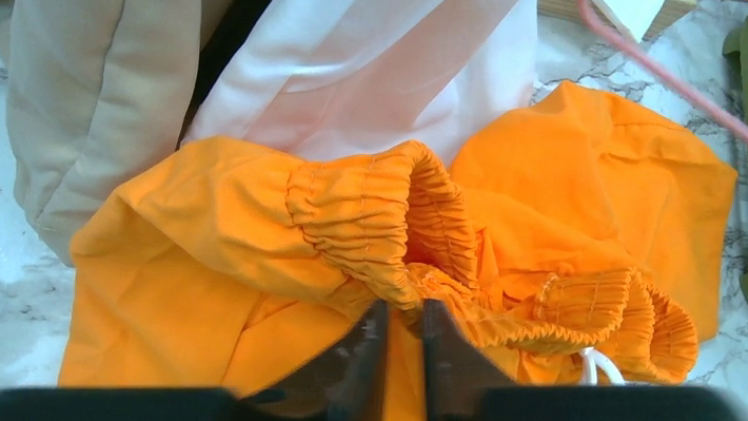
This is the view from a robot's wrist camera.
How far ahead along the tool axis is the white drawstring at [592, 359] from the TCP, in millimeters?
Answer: 9 mm
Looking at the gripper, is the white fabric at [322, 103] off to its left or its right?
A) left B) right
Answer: A
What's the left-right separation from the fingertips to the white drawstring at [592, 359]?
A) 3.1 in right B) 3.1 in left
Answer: A
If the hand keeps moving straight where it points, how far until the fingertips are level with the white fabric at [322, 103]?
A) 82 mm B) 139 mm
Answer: A
